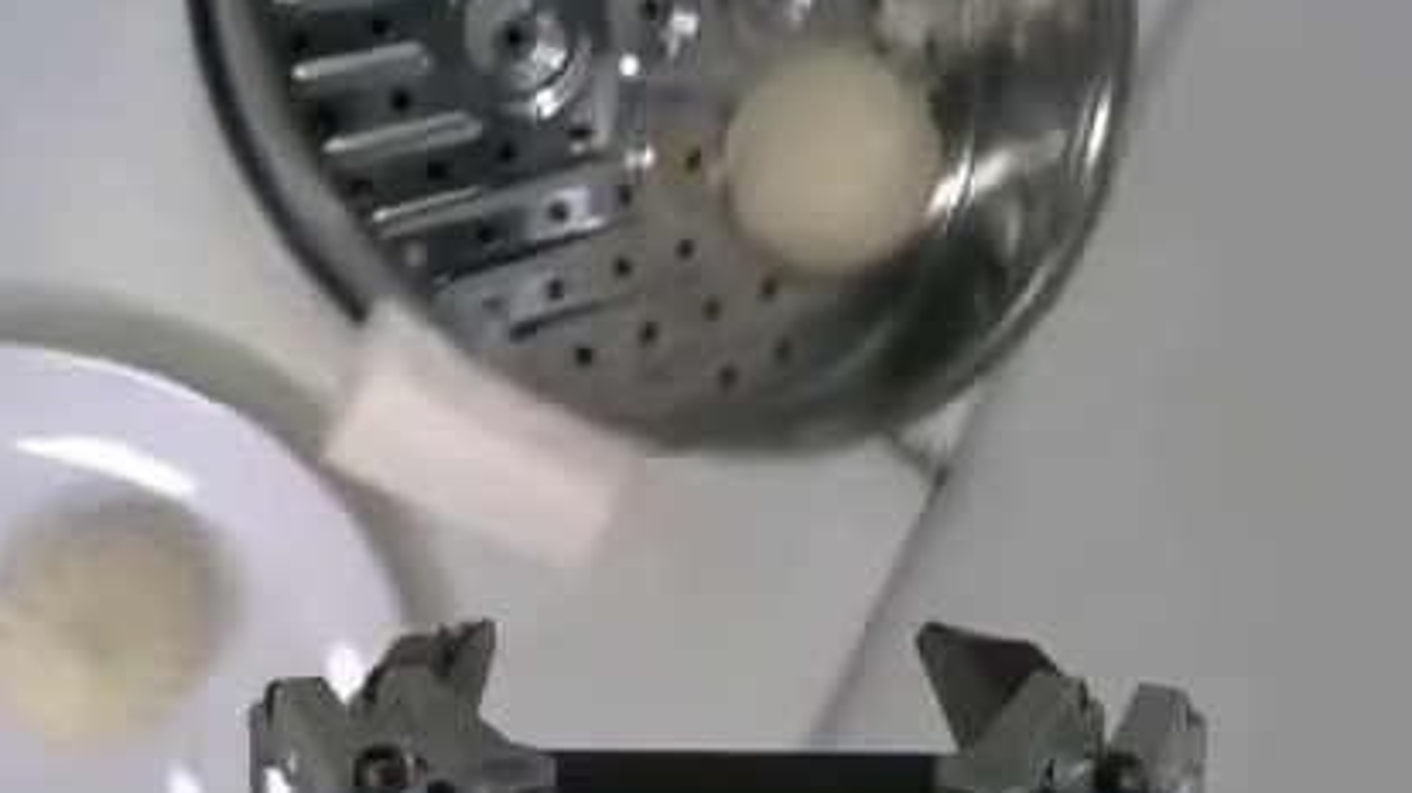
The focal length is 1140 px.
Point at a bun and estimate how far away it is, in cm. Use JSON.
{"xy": [832, 158], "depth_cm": 38.9}
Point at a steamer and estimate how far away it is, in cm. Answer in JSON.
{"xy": [579, 124], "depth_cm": 36.6}
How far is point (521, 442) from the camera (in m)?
0.30
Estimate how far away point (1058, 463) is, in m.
0.63
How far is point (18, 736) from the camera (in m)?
0.41
